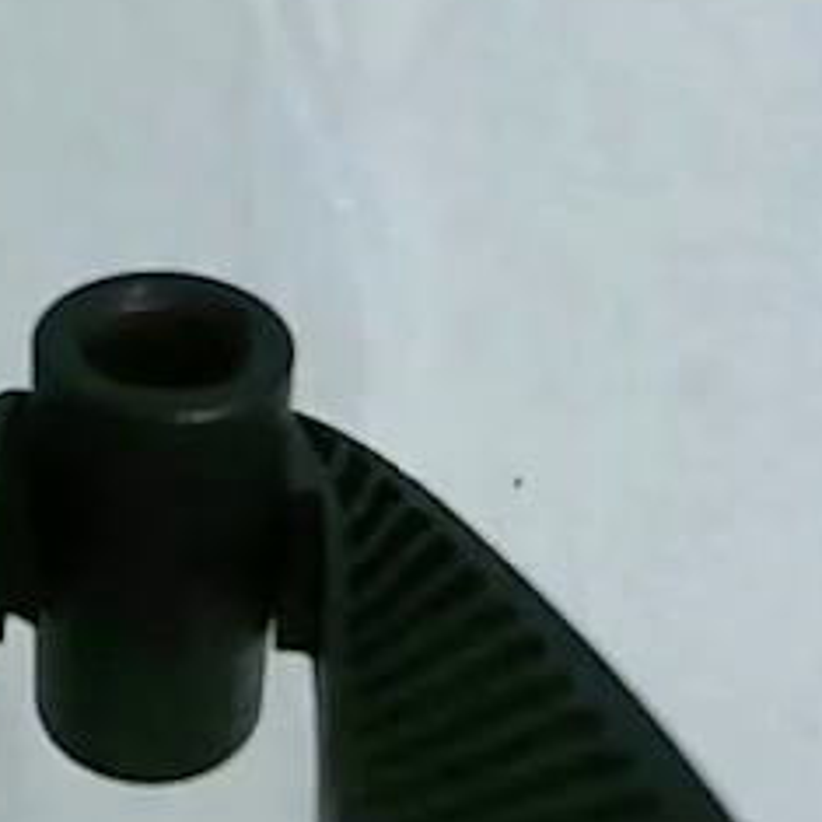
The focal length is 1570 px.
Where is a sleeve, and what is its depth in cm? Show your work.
Pixel: (166, 578)
Opposite edges: (169, 274), (169, 781)
Span in pixels = 781 − 274 = 507 px
Actual span ≈ 4.1 cm
Distance = focal length × actual span / span in pixels = 1570 × 4.1 / 507 = 12.7 cm
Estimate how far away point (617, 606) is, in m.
0.19
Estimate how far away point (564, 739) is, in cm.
9.3
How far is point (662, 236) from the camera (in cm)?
19.5
